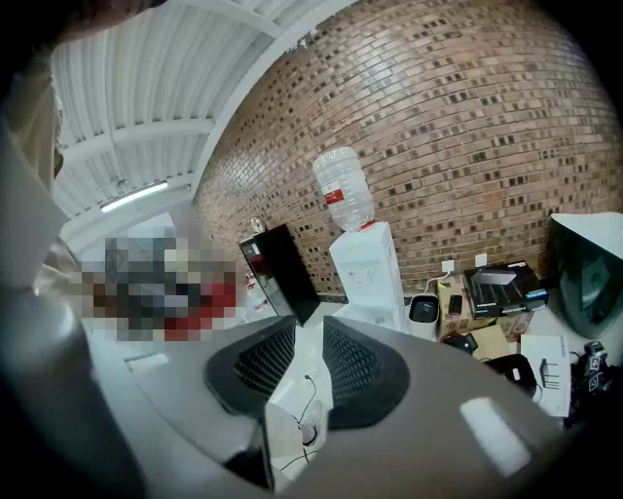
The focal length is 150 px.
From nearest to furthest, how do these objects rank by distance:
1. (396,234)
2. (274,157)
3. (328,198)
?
(328,198), (396,234), (274,157)

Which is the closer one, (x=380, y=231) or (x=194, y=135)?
(x=380, y=231)

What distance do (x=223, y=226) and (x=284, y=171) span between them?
1.818 meters

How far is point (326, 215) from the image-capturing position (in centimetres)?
122.5

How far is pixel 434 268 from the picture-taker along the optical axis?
88.5 cm

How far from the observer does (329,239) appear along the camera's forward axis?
4.309 ft

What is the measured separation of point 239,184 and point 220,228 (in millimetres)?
1280

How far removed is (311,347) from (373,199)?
4.332 feet

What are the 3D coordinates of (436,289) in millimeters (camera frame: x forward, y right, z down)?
(898, 988, 338)

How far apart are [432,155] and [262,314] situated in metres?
2.285

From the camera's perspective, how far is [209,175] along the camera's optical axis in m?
2.037

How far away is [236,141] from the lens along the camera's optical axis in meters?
1.405

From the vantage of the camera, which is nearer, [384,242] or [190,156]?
[384,242]

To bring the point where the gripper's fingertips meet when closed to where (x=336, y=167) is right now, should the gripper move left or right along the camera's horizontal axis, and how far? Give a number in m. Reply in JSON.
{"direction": "right", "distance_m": 0.143}

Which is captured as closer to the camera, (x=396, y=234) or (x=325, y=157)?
(x=325, y=157)

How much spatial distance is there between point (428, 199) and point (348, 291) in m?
0.779

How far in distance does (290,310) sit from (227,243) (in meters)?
1.976

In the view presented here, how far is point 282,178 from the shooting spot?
1.299 metres

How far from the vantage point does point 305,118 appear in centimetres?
92.6

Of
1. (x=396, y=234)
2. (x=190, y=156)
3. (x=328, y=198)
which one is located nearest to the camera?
(x=328, y=198)

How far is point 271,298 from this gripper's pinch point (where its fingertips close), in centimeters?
161.0

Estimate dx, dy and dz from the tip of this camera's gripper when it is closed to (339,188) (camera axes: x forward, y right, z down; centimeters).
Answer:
(57.5, 15.9, -33.2)

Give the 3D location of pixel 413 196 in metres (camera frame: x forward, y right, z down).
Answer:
(0.799, 0.672, -0.316)

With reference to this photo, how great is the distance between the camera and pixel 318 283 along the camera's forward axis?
1648mm

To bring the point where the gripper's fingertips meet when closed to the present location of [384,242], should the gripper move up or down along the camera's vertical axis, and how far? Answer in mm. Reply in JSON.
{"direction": "up", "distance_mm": 71}

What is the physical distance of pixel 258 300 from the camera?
1775 mm

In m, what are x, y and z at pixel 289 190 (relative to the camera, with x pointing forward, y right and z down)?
(1.319, -0.170, -0.516)
